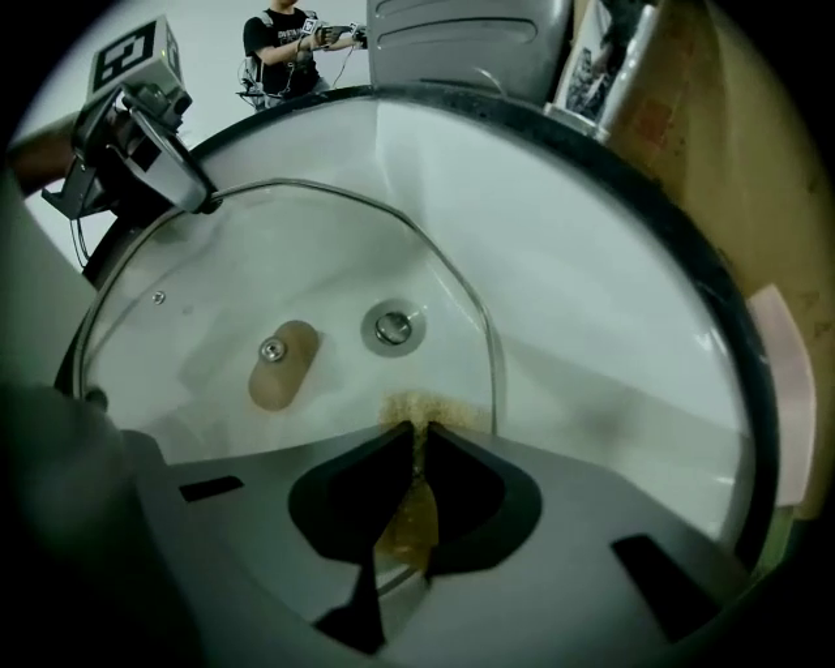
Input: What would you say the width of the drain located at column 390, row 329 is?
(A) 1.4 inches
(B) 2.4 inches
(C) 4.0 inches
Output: B
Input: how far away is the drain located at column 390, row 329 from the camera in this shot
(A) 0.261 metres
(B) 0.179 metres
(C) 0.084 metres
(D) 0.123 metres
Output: B
